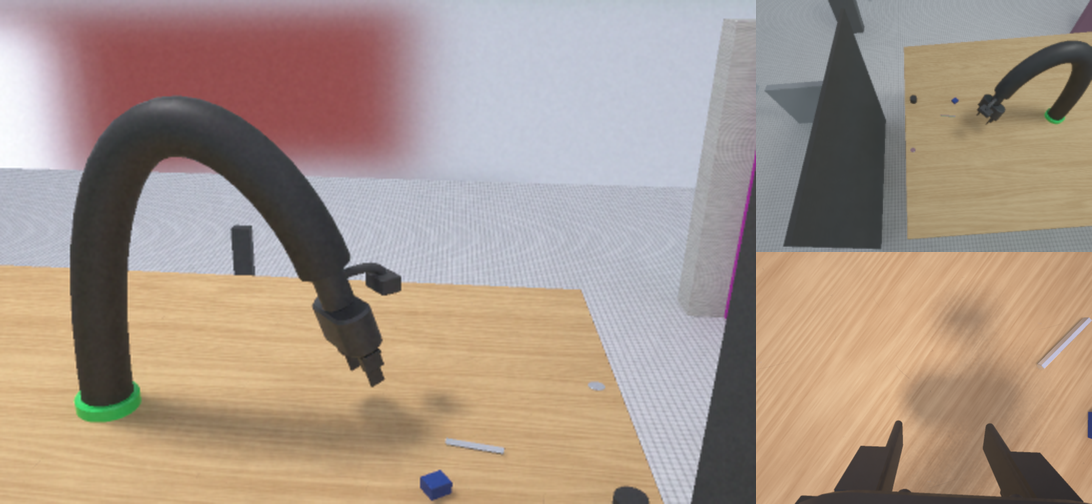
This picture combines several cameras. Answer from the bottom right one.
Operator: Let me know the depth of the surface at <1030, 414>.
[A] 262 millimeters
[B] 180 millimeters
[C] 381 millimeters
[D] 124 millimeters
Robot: B
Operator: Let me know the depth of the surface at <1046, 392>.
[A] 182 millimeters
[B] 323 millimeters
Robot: A
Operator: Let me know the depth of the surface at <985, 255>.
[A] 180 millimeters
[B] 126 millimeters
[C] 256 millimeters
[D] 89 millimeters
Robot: A
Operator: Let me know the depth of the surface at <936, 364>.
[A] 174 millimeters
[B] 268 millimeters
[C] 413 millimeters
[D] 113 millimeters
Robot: A
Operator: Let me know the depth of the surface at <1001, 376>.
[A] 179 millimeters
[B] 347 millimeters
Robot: A
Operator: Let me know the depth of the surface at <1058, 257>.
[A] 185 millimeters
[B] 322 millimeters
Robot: A
